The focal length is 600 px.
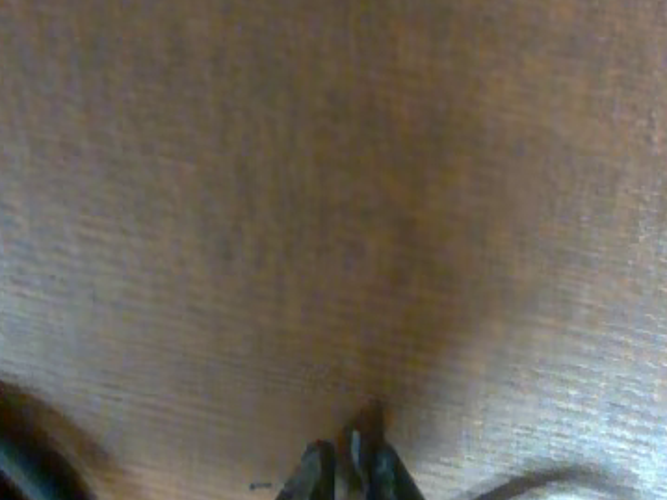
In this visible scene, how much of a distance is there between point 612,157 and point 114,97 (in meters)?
0.07

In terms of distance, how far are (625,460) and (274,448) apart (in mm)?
55

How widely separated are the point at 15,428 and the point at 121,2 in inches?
2.86

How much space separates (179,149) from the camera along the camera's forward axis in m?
0.09

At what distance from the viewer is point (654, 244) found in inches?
3.35

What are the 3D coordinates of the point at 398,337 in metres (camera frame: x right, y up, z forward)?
(0.010, -0.013, 0.093)

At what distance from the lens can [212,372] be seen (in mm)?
98

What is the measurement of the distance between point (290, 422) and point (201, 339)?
0.064 feet

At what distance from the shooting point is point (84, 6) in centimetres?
9.1

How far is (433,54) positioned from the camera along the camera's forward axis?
3.34 inches

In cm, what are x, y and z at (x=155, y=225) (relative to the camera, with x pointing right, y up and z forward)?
(-2.8, 0.4, 9.5)

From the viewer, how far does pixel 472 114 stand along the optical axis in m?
0.09

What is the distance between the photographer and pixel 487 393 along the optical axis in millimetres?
92

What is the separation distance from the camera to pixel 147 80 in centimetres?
9.1

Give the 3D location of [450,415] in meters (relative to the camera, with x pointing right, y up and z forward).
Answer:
(0.018, -0.026, 0.094)

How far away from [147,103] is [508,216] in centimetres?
5.6

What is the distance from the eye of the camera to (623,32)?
0.08 metres

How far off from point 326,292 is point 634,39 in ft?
0.19
